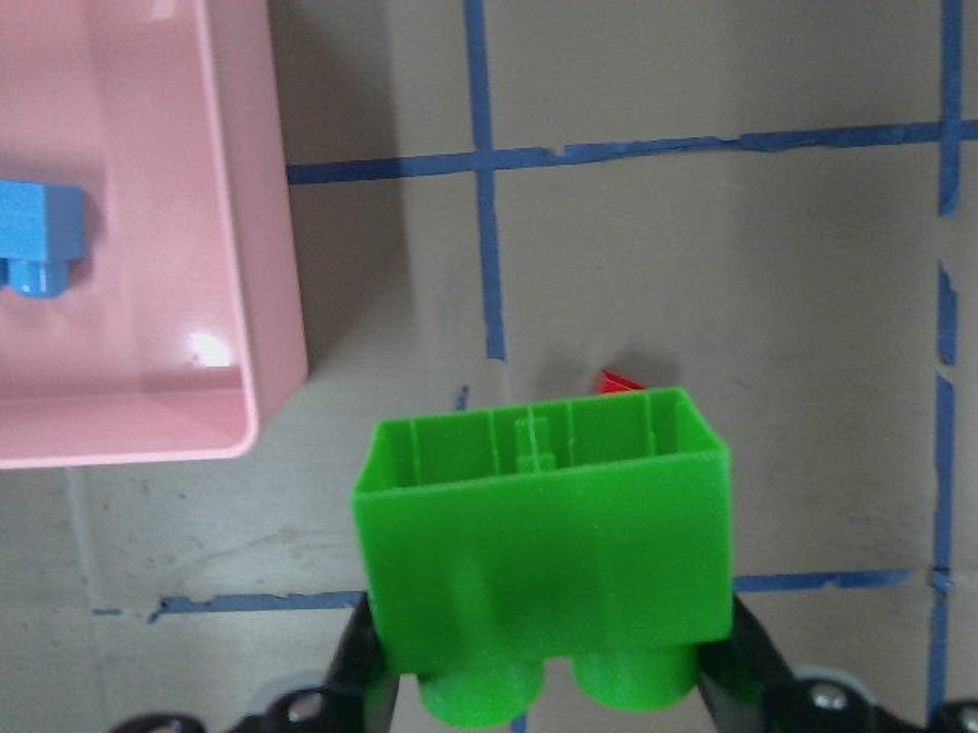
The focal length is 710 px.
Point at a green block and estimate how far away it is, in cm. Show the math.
Position in the image: (535, 533)
Endpoints: (368, 578), (730, 541)
Size in pixels = √((730 − 368)² + (578 − 541)²) = 364 px
Actual size ≈ 6.0 cm
Distance = focal length × actual size / size in pixels = 710 × 6.0 / 364 = 11.7 cm
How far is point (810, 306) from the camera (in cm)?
37.3
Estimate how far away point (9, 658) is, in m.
0.426
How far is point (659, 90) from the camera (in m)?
0.358
